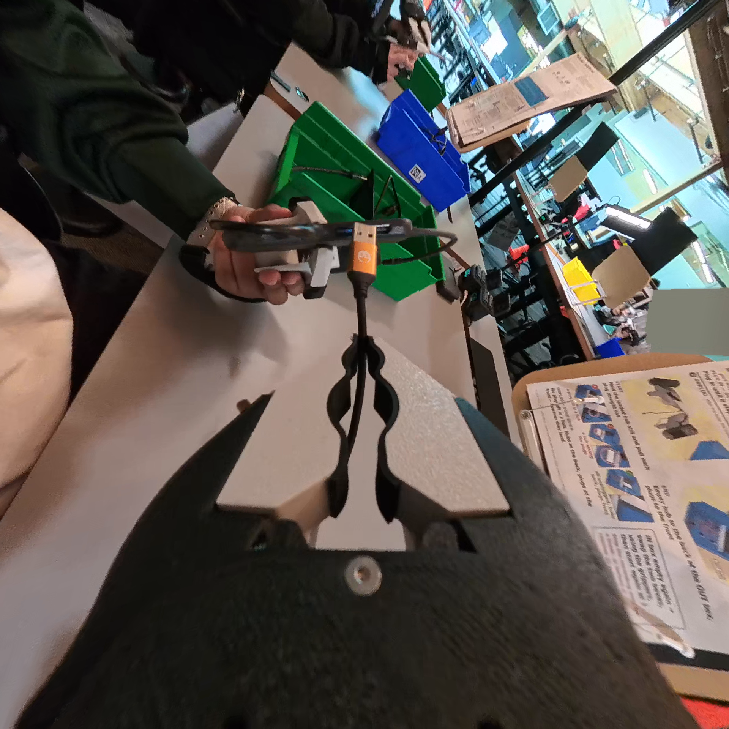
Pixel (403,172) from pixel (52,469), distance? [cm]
95.7 centimetres

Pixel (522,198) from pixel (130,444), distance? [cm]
297.7 centimetres

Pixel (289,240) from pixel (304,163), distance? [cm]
46.3 centimetres

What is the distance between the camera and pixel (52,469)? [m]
0.216 metres

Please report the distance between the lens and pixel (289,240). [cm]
19.2 centimetres

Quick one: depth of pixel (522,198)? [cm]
244.3 centimetres

